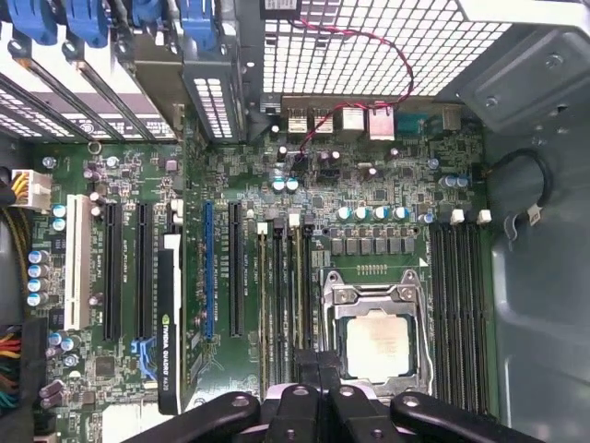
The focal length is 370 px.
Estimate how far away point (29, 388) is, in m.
0.22
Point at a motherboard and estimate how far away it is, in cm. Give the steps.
Pixel: (230, 257)
Opposite edges: (42, 294), (486, 236)
Span in the image = √((486 − 42)² + (294 − 236)²) = 448 px
Actual span ≈ 31.0 cm
Depth = focal length × actual span ÷ span in the image = 370 × 31.0 ÷ 448 = 25.6 cm
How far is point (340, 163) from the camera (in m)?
0.26
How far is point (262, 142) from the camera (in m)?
0.26
